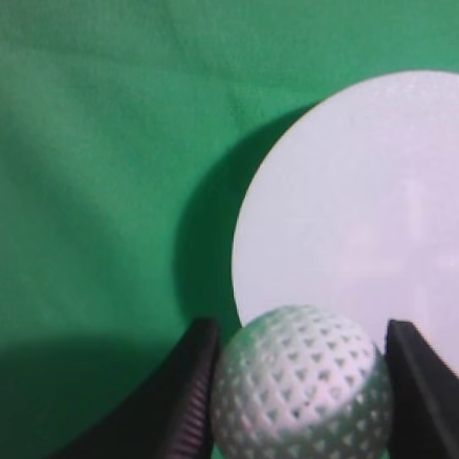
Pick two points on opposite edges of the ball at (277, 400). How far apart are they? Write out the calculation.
Physical size ≈ 3.4 cm
Edges: (213, 400), (390, 400)
Size in the image = 390 - 213 = 177 px
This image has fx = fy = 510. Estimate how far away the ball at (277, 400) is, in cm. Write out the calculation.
Depth = focal length * physical size / size in the image = 510 * 3.4 / 177 = 9.8 cm
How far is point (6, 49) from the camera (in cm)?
17.8
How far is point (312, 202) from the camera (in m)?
0.164
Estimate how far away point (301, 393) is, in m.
0.092
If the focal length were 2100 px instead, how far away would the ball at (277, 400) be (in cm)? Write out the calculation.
Depth = focal length * physical size / size in the image = 2100 * 3.4 / 177 = 40.3 cm
